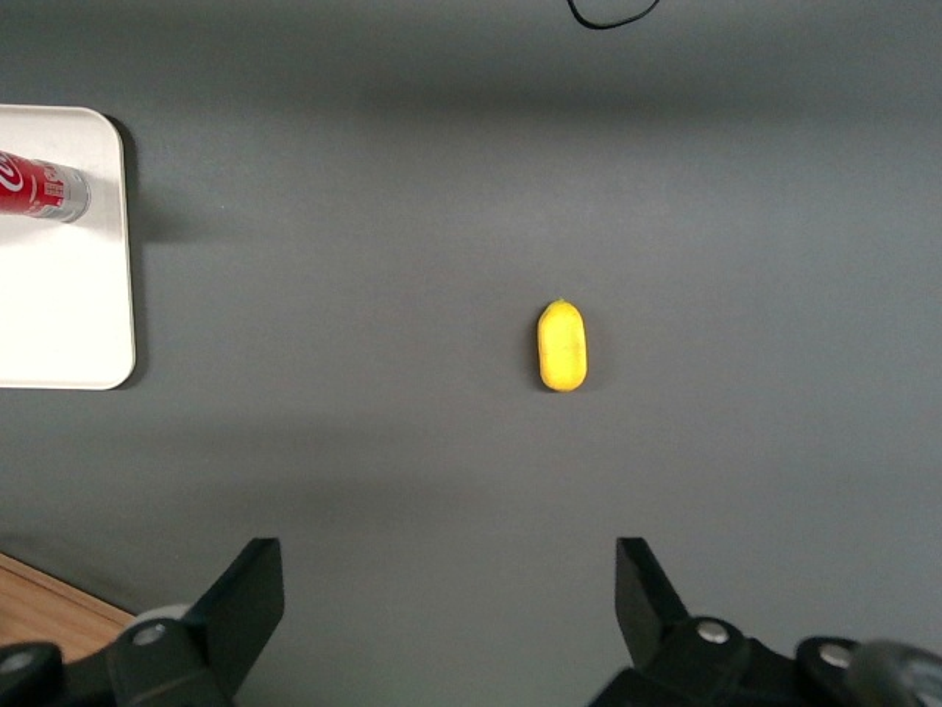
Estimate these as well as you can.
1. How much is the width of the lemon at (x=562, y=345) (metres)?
0.047 metres
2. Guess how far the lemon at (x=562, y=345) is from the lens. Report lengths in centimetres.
53.1 centimetres
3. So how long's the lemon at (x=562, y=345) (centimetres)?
8.8 centimetres
